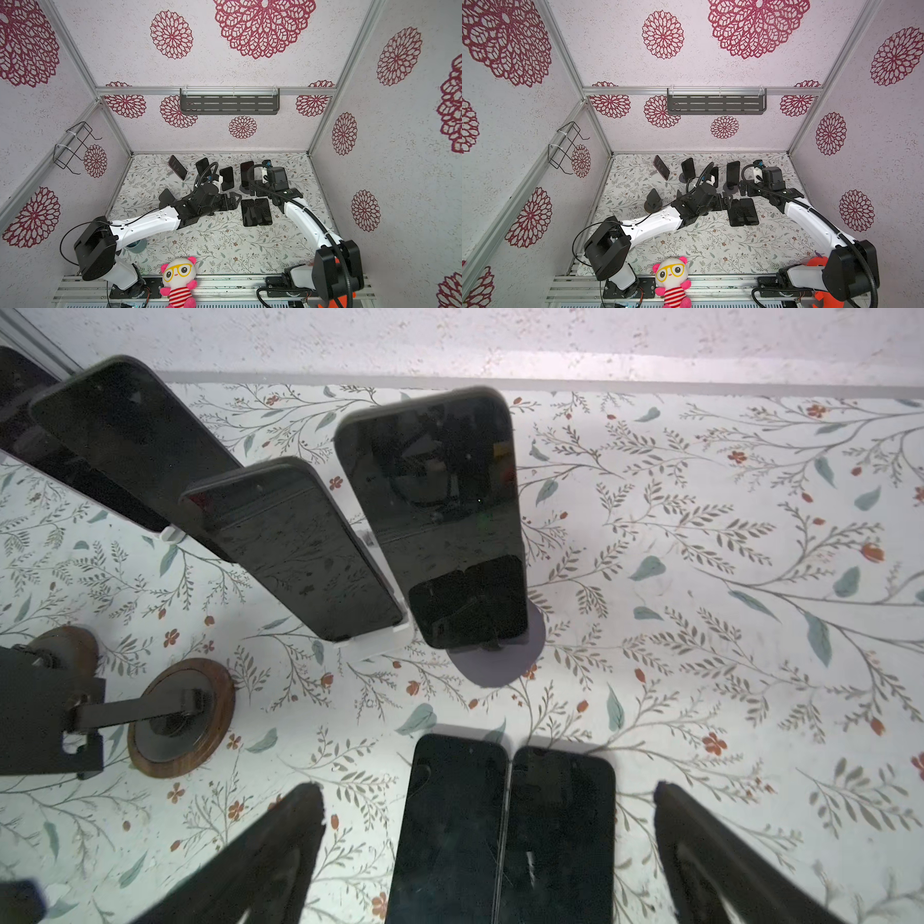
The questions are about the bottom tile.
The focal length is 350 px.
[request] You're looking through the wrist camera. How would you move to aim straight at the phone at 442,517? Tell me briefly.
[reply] 2.0 cm left and 5.0 cm up, then it's aligned.
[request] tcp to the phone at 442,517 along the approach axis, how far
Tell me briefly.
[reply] Close to 10.1 cm.
